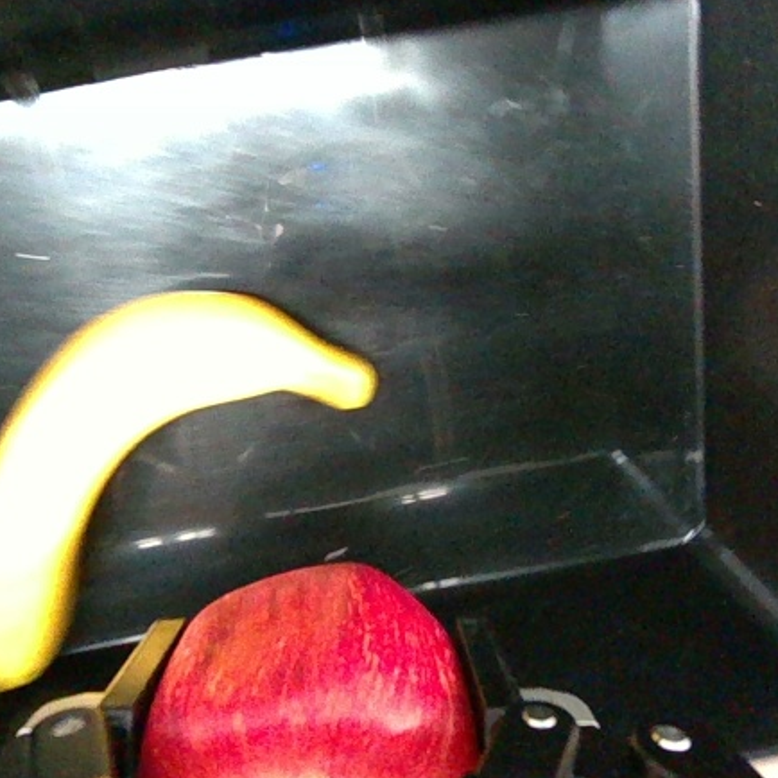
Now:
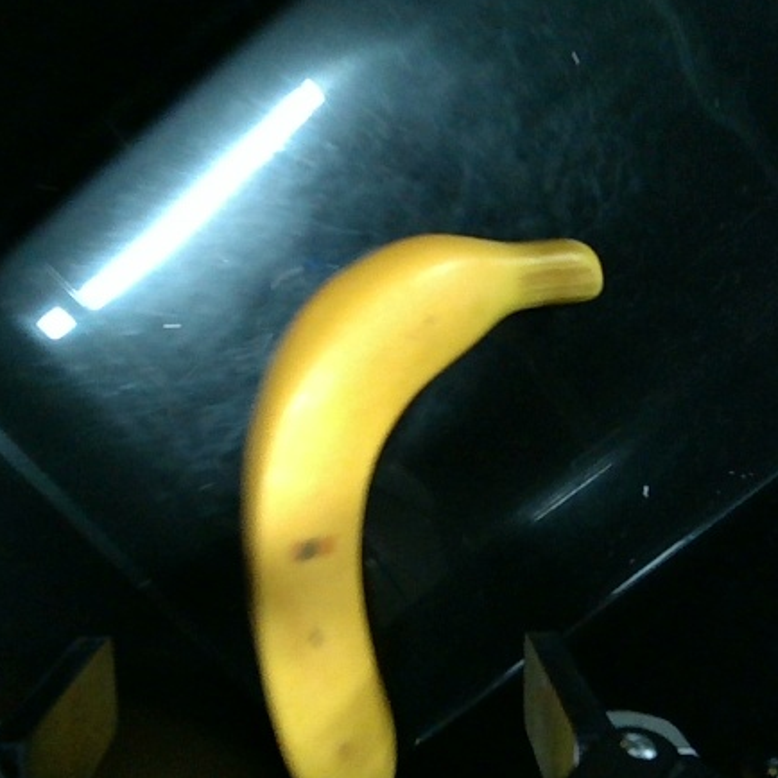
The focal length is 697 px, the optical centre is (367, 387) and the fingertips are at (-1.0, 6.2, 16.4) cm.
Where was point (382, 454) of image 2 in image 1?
[141, 444]
